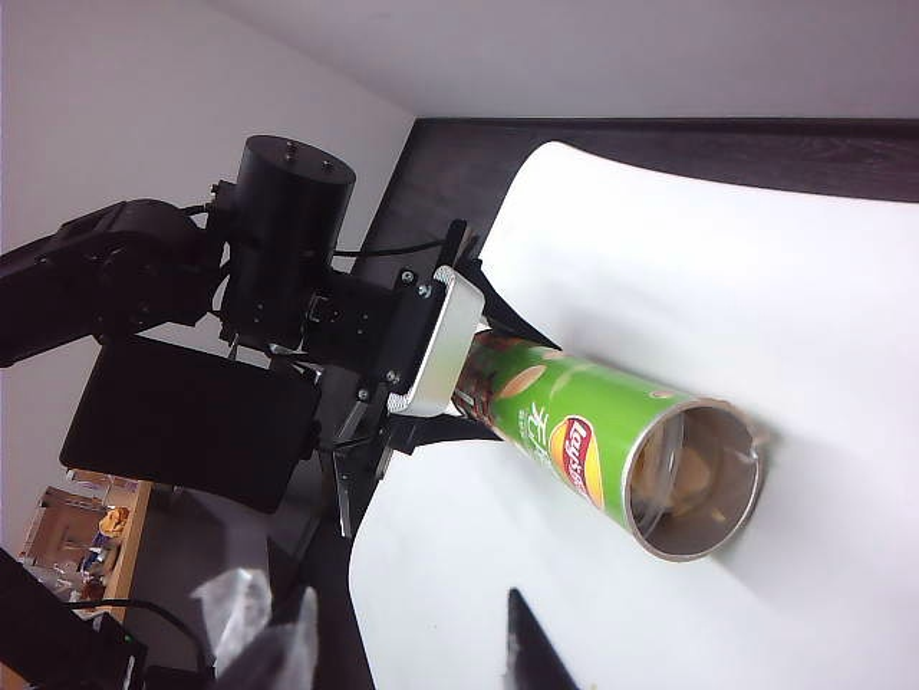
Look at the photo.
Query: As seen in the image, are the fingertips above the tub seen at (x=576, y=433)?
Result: No
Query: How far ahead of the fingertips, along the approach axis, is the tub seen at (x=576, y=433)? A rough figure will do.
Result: 17cm
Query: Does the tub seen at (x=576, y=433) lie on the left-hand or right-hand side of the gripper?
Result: Right
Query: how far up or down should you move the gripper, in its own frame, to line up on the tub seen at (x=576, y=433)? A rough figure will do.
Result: 11cm down
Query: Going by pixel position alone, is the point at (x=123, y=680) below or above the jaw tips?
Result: Below
